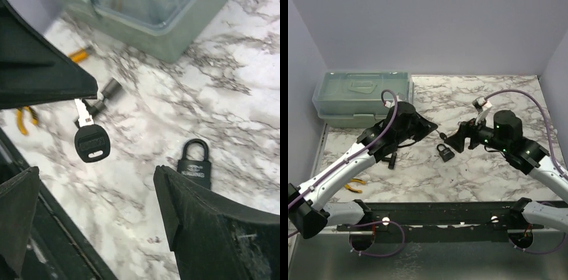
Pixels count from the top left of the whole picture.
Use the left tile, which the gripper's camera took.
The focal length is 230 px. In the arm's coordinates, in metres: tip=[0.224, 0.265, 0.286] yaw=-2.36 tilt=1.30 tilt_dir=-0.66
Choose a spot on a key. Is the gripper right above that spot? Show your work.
Key: at (91, 143)
Spot straight below the gripper: (174, 211)
Offset right in the picture ≈ -0.013 m
Offset up in the picture ≈ 0.025 m
Picture right, in the arm's axes = (cos(yaw), sin(yaw)) = (cos(-2.36), sin(-2.36)) = (-0.710, -0.704)
Picture up, in the arm's axes = (-sin(yaw), cos(yaw)) = (0.704, -0.710)
Move = offset right × picture right + offset up × picture up = -0.013 × (-0.710, -0.704) + 0.025 × (0.704, -0.710) = (0.027, -0.009) m
New position = tip + move = (0.224, 0.265) + (0.027, -0.009) = (0.251, 0.256) m
Length of the move = √(0.027² + (-0.009)²) = 0.028 m
Lined up (within 0.02 m)? 0.028 ≥ 0.02, so no
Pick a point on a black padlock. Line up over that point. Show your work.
Black padlock: at (195, 165)
Spot straight below the gripper: (174, 211)
Offset right in the picture ≈ 0.044 m
Offset up in the picture ≈ 0.064 m
Picture right, in the arm's axes = (cos(yaw), sin(yaw)) = (cos(-2.36), sin(-2.36)) = (-0.710, -0.704)
Picture up, in the arm's axes = (-sin(yaw), cos(yaw)) = (0.704, -0.710)
Move = offset right × picture right + offset up × picture up = 0.044 × (-0.710, -0.704) + 0.064 × (0.704, -0.710) = (0.014, -0.076) m
New position = tip + move = (0.224, 0.265) + (0.014, -0.076) = (0.238, 0.189) m
Length of the move = √(0.014² + (-0.076)²) = 0.077 m
Already lined up (within 0.02 m)? 0.077 ≥ 0.02, so no
